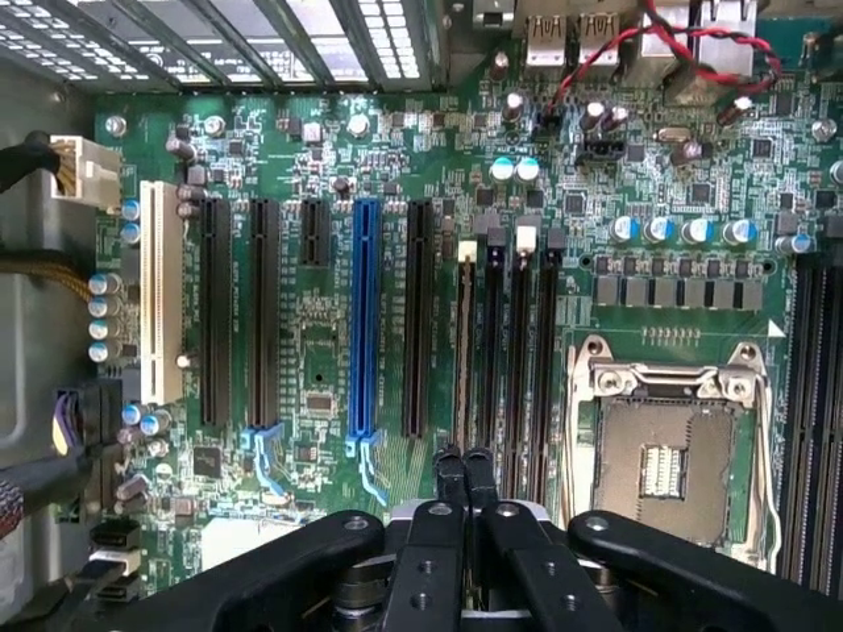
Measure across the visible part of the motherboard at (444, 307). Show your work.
Physical size ≈ 26.8 cm
Opposite edges: (94, 321), (794, 294)
Size in pixels = √((794 - 94)² + (321 - 294)²) = 701 px
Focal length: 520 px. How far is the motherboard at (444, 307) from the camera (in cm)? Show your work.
Depth = focal length · physical size / size in pixels = 520 · 26.8 / 701 = 19.9 cm
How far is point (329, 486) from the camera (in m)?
0.210
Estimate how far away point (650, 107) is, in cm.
19.0
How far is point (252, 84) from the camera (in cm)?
19.8
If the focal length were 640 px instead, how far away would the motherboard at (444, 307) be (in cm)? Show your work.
Depth = focal length · physical size / size in pixels = 640 · 26.8 / 701 = 24.5 cm
